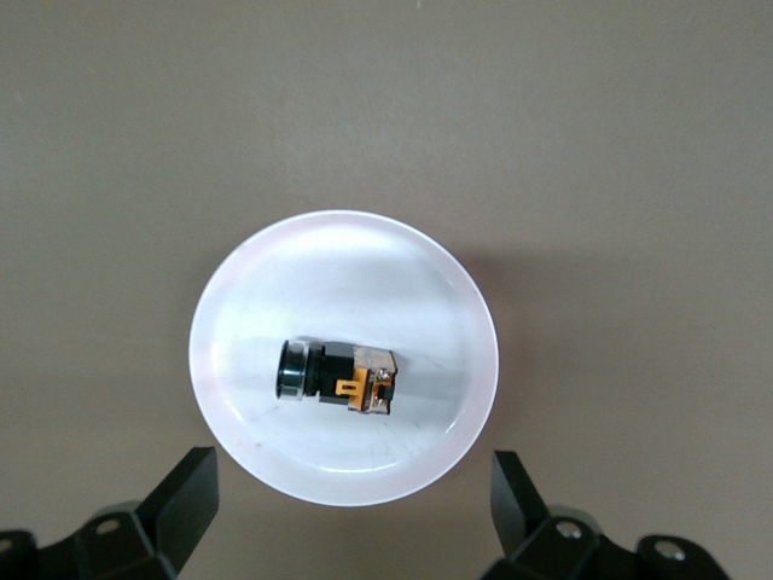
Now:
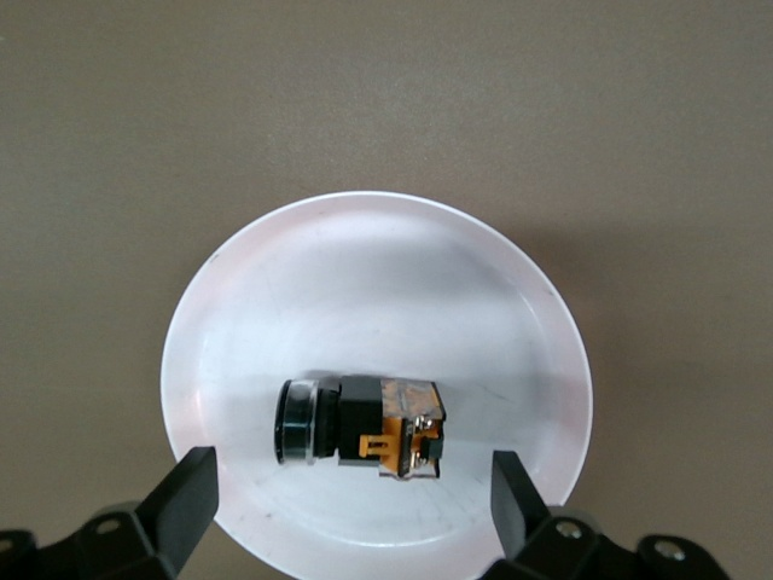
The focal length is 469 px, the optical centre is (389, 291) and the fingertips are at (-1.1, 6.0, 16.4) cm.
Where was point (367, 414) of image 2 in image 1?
[343, 366]
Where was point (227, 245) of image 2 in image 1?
[251, 240]
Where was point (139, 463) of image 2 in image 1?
[165, 399]
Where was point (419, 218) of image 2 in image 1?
[391, 233]
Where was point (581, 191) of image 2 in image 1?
[505, 224]
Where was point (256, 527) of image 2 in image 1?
[249, 452]
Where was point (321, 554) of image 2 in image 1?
[297, 475]
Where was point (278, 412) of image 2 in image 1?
[280, 360]
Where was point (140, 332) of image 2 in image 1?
[173, 299]
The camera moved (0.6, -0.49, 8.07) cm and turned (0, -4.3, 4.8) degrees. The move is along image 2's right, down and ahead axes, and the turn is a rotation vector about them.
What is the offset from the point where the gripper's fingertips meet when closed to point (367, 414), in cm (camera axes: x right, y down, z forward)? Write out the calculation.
In image 1: (343, 366)
Lens distortion: small
Corrected for the turn = (343, 366) rotated by (0, 4.3, -4.8) degrees = (385, 368)
Parallax in y = 368 − 414 = -46 px
Pixels from centre = 368 − 291 = 77 px
Depth = (focal length × move down − pixels from centre × move ahead) / parallax = (469 × (-0.49) − 77 × 8.07) / (-46) = (-229.81 − 621.39) / (-46) = -851.2 / (-46) = 18.5 cm
Right of the camera = (x − centre x) × depth / focal length = (367 − 389) × 18.5 / 469 = -0.9 cm
Down from the camera = (y − centre y) × depth / focal length = (414 − 291) × 18.5 / 469 = 4.9 cm
Offset = (right, down, depth) − fingertips = (-0.9, 4.9, 18.5) − (-1.1, 6.0, 16.4) = (0.2, -1.1, 2.1) cm
Is that point where the fingertips would close? no
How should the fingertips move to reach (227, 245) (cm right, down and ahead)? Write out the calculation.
In image 1: (251, 240)
Lens distortion: small
Corrected for the turn = (251, 240) rotated by (0, 4.3, -4.8) degrees = (285, 251)
Parallax in x = 285 − 227 = 58 px
Pixels from centre = 285 − 389 = -104 px
Depth = (focal length × move right − pixels from centre × move ahead) / parallax = (469 × 0.6 − (-104) × 8.07) / 58 = (281.4 − (-839.28)) / 58 = 1120.68 / 58 = 19.3 cm
Right of the camera = (x − centre x) × depth / focal length = (227 − 389) × 19.3 / 469 = -6.7 cm
Down from the camera = (y − centre y) × depth / focal length = (245 − 291) × 19.3 / 469 = -1.9 cm
Offset = (right, down, depth) − fingertips = (-6.7, -1.9, 19.3) − (-1.1, 6.0, 16.4) = (-5.6, -7.9, 2.9) cm
Is that point where the fingertips would close? no
